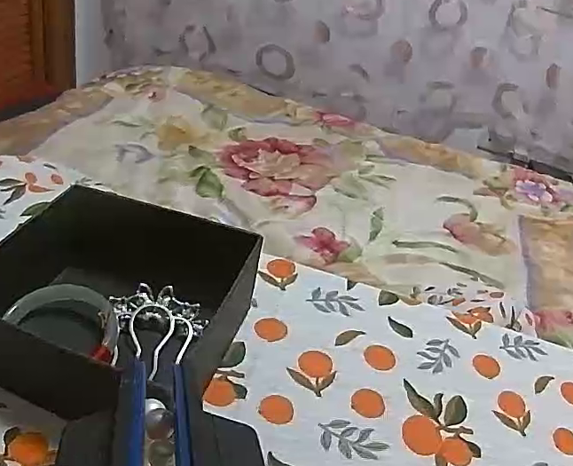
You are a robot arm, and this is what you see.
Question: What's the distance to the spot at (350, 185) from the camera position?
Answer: Roughly 115 cm from the viewpoint.

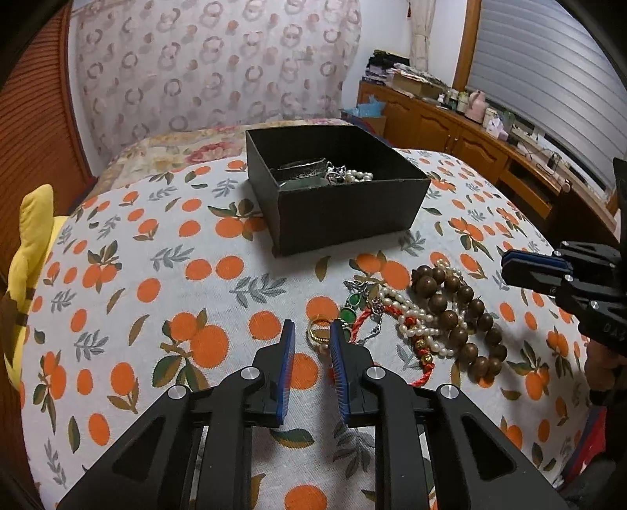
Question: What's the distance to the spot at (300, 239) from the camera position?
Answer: Roughly 17 cm from the viewpoint.

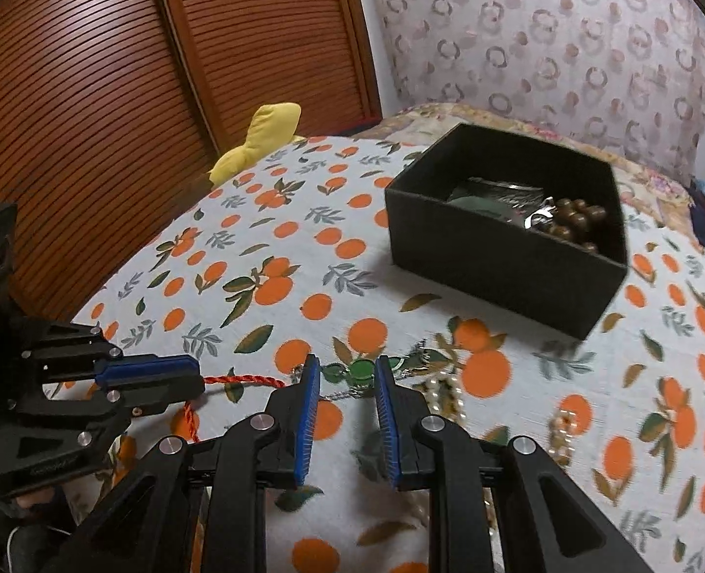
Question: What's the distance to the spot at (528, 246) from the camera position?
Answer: Roughly 12 cm from the viewpoint.

